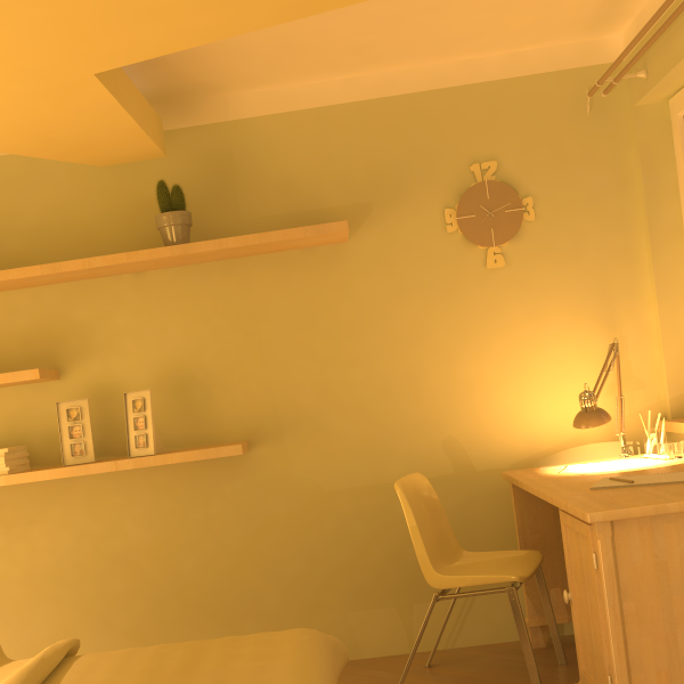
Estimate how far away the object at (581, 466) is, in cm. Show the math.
Opposite edges: (542, 471), (620, 465)
Physical size ≈ 30.1 cm
Apparent size = sqrt((620 - 542)^2 + (471 - 465)^2) = 78 px
Focal length ≈ 1010 px
Distance = focal length * physical size / apparent size = 1010 * 30.1 / 78 = 389.8 cm
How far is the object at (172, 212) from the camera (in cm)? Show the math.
Opposite edges: (174, 185), (173, 245)
Physical size ≈ 23.9 cm
Apparent size = sqrt((174 - 173)^2 + (245 - 185)^2) = 60 px
Distance = focal length * physical size / apparent size = 1010 * 23.9 / 60 = 402.3 cm
